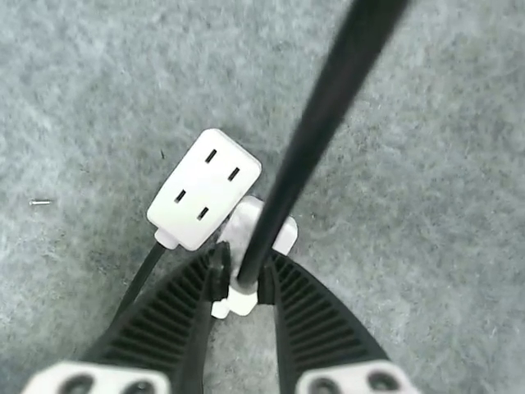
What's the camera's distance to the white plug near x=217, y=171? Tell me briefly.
The camera is separated from the white plug near x=217, y=171 by 15.5 cm.

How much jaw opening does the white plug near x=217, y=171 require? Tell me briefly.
The true width of the white plug near x=217, y=171 is 2.9 cm.

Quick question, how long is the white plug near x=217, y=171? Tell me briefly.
The maximum extent of the white plug near x=217, y=171 is roughly 5.9 cm.

